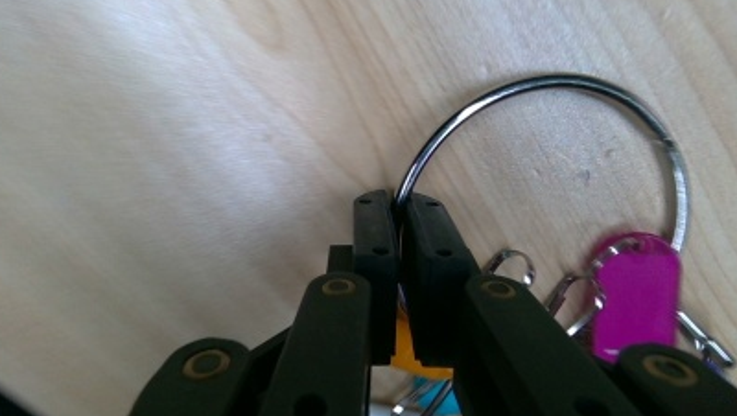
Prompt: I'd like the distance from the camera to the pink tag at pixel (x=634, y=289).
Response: Close to 11.8 cm.

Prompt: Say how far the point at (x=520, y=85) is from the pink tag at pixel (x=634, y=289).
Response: Approximately 7.0 cm.

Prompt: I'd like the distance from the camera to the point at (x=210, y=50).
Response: The depth is 9.4 cm.

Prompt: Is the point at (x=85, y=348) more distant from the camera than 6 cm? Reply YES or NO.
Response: YES

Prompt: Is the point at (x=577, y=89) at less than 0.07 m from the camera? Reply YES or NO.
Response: NO

